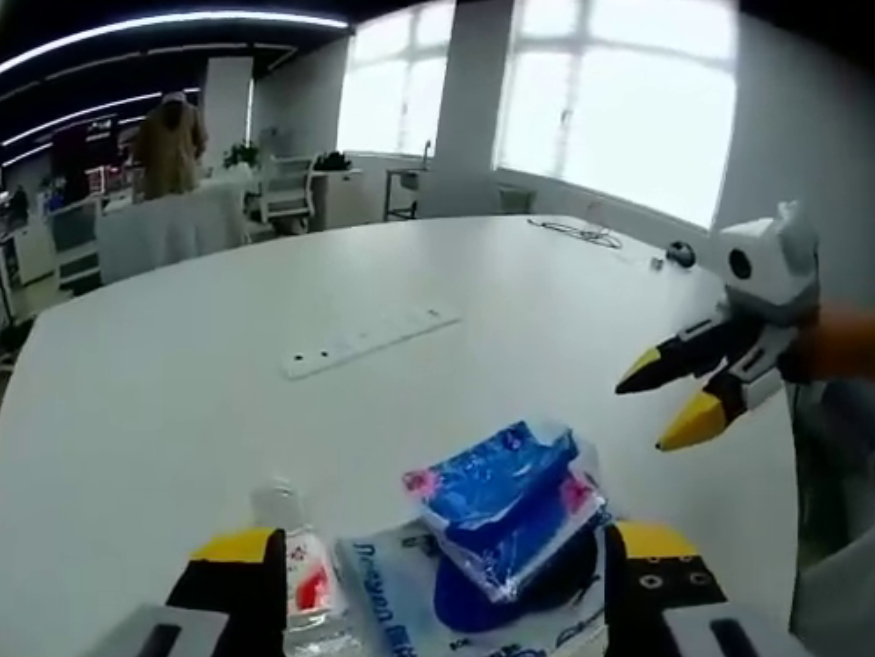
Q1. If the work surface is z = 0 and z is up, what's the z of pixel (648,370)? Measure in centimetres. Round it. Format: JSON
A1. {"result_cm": 12}

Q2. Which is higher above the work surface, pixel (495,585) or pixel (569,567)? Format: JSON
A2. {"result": "pixel (495,585)"}

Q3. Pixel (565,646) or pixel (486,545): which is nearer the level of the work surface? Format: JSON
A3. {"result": "pixel (565,646)"}

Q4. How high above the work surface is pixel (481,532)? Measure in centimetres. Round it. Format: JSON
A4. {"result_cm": 6}

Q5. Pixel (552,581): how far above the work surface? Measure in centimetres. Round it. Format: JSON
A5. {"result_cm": 2}

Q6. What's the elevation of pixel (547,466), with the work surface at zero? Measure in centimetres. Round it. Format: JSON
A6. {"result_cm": 6}

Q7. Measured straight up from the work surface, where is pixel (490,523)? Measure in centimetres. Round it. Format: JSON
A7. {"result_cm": 6}

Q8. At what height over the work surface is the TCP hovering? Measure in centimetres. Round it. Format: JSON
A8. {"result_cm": 14}

